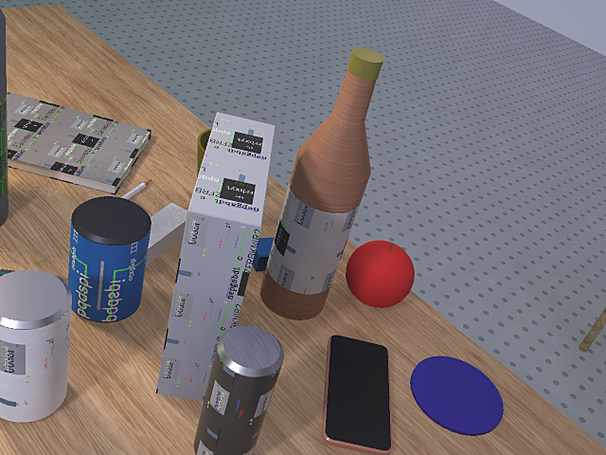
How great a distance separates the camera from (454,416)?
2.298ft

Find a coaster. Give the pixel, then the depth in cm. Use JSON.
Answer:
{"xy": [456, 395], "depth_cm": 72.5}

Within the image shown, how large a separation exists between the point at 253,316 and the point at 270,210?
0.670ft

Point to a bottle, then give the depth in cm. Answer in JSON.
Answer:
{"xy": [322, 199], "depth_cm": 66.7}

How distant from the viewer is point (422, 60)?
12.653ft

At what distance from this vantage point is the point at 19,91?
100.5 cm

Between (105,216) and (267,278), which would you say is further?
(267,278)

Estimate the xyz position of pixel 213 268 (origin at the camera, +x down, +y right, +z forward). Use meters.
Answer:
(0.033, -0.072, 0.548)

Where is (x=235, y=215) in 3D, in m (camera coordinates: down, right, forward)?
(-0.009, -0.052, 0.525)

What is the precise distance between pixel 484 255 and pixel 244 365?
204.5 cm

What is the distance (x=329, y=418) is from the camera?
65.5cm

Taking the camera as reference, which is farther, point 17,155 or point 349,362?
point 17,155

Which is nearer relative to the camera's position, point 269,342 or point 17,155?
point 269,342

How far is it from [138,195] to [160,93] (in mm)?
289

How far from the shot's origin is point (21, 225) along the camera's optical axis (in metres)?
0.778

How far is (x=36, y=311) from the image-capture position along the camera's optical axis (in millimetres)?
524

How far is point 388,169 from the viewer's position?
277.1 cm

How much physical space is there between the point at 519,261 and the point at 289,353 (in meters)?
1.916

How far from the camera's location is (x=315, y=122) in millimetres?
2940
